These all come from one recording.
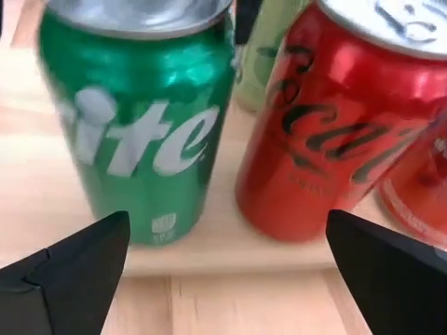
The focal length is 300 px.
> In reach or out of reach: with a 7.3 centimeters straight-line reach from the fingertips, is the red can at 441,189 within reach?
no
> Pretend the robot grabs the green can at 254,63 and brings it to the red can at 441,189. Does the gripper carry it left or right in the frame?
right
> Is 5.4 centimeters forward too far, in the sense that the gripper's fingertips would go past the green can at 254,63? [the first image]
no
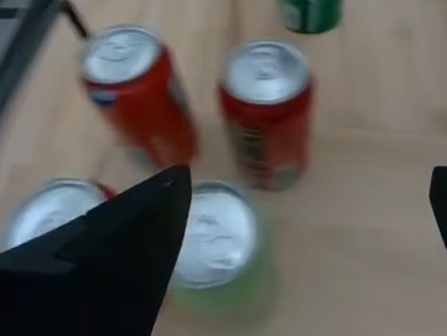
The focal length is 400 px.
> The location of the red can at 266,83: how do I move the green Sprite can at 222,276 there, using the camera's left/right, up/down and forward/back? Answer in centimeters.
right by 1.9 centimeters, up by 9.6 centimeters, forward by 6.1 centimeters
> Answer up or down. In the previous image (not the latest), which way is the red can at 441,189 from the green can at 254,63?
down
